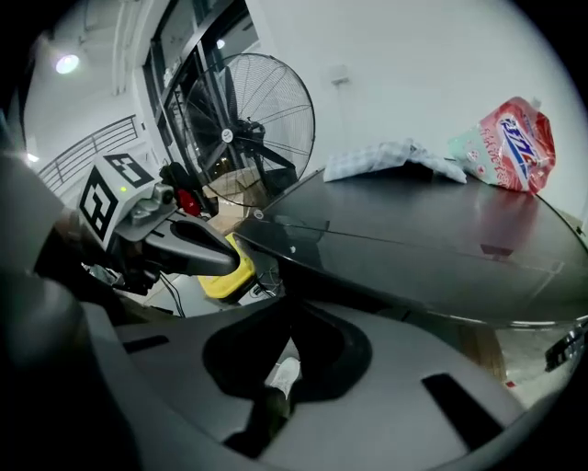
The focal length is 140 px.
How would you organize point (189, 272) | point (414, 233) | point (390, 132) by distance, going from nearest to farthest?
1. point (414, 233)
2. point (189, 272)
3. point (390, 132)

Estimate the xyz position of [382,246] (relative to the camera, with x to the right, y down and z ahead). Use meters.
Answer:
(0.070, 0.012, 0.098)

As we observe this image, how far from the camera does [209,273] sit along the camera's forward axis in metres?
0.138

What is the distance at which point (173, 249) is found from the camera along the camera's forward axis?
11.3 centimetres

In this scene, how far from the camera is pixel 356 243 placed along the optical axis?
0.357 feet

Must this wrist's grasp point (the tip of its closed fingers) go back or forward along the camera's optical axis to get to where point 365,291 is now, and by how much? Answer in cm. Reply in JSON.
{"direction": "back", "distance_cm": 3.0}

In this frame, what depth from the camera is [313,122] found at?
1.532ft

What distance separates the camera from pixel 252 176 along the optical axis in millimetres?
1125

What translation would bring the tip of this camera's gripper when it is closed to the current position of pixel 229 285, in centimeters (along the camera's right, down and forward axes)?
(-25.8, 17.0, 41.8)

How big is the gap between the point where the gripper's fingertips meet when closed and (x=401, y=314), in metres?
0.084

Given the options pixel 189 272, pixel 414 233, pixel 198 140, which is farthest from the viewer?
pixel 198 140

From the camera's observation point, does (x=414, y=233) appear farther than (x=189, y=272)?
No

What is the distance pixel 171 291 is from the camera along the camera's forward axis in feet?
3.999

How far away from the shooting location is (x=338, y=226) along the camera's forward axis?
5.48 inches

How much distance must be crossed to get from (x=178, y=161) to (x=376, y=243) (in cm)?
349.7

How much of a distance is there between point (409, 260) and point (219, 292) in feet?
2.007

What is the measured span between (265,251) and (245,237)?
36 mm

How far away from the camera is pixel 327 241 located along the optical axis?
0.126 m

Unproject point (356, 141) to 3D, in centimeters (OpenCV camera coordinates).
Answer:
(31.7, -45.8, 59.7)

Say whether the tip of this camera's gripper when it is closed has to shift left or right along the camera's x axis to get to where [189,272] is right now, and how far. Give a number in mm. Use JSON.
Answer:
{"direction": "left", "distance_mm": 105}

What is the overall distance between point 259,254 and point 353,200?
133 mm

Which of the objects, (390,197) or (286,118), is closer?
(390,197)

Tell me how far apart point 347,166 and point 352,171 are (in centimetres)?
1.2

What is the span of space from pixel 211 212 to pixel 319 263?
3146mm

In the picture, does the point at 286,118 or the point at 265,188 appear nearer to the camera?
the point at 286,118

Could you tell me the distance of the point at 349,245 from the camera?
0.109 m

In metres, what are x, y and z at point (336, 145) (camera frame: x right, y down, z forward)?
(0.234, -0.465, 0.666)
